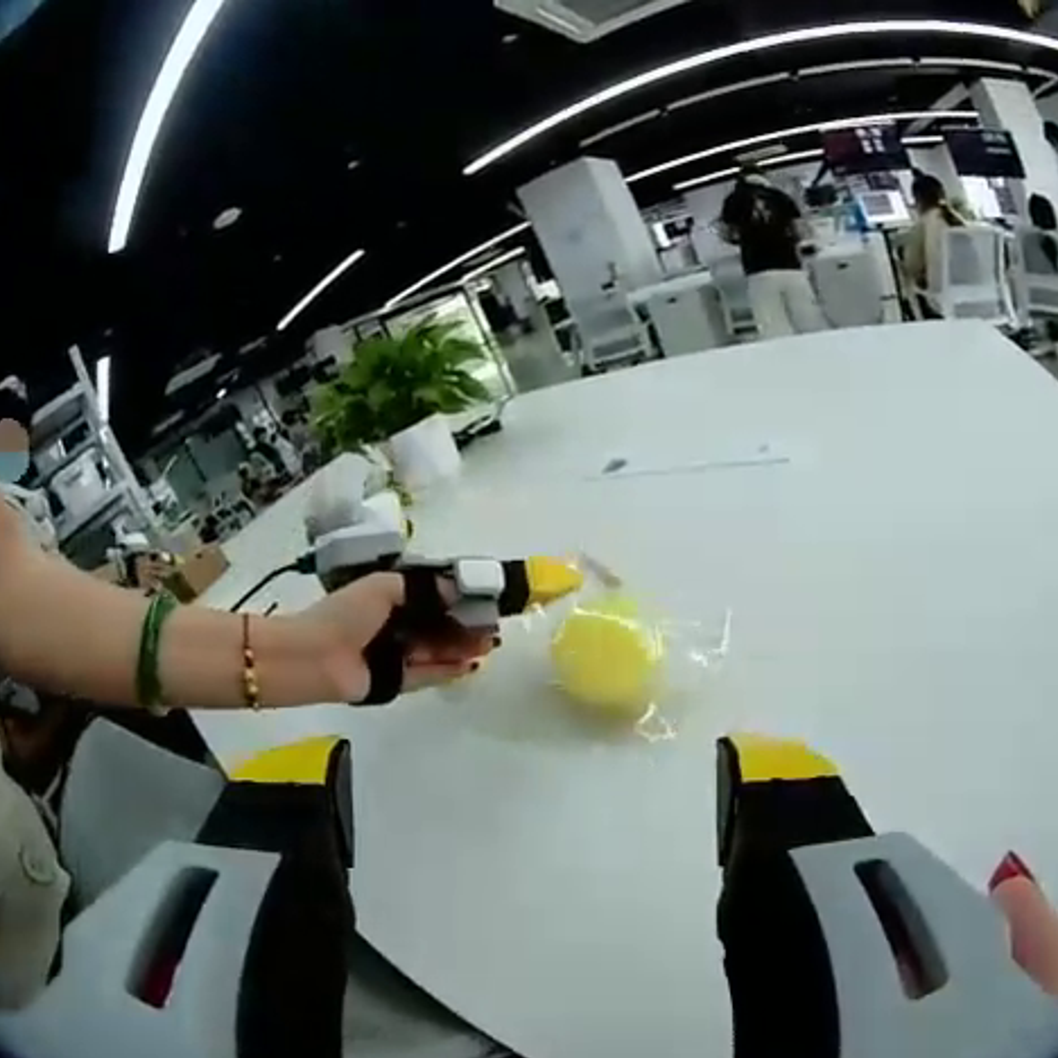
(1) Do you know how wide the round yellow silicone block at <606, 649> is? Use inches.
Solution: 2.7 in
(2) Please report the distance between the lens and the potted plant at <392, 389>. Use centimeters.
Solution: 82.6 cm
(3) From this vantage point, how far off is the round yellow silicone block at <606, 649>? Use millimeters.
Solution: 284 mm
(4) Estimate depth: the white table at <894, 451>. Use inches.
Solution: 15.7 in
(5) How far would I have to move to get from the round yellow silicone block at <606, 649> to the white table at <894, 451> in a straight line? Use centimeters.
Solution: 39.5 cm
